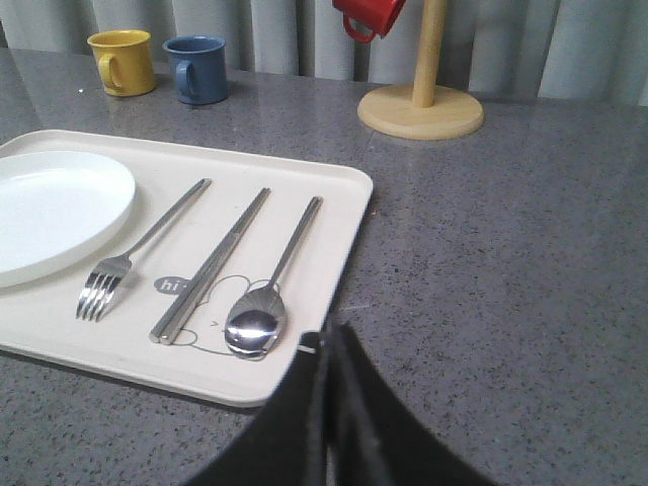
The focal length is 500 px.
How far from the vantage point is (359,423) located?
75mm

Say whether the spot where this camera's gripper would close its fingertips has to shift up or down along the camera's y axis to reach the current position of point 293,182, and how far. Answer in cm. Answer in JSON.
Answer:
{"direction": "up", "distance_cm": 7.8}

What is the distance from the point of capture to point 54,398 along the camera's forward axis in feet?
0.92

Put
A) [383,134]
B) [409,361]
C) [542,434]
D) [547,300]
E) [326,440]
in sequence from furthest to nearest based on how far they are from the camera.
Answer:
[383,134]
[547,300]
[409,361]
[542,434]
[326,440]

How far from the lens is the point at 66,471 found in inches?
9.69

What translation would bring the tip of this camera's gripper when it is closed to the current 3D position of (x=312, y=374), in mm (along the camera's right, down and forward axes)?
(-5, -6, -26)

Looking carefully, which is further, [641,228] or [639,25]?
[639,25]

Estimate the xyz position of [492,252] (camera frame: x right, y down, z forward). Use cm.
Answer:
(13.2, 1.6, 38.6)

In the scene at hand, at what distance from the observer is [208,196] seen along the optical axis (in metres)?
0.45

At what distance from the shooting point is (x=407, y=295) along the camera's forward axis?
34.7 cm

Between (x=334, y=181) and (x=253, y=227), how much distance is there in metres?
0.10

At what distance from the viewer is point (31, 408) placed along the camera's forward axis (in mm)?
275

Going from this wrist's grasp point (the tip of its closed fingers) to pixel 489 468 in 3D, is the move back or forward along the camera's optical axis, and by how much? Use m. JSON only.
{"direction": "forward", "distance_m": 0.130}

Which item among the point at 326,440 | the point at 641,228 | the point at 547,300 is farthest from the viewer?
the point at 641,228

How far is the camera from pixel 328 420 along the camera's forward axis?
0.09 meters

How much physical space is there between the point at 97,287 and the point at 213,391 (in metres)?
0.12

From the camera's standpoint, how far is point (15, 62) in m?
0.77

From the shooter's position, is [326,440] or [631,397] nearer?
[326,440]

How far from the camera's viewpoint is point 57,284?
0.35 m

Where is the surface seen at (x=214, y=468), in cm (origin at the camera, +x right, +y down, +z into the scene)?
(-1.4, 3.1, 6.5)

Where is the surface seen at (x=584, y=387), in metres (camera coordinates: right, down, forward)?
(0.149, 0.088, 0.285)

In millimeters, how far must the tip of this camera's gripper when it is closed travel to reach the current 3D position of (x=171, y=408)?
191

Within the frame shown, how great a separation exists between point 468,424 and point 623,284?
175mm

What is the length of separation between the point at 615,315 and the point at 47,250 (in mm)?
404

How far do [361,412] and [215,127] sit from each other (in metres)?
0.54

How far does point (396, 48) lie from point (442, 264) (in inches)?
16.33

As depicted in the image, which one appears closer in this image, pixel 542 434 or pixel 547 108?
pixel 542 434
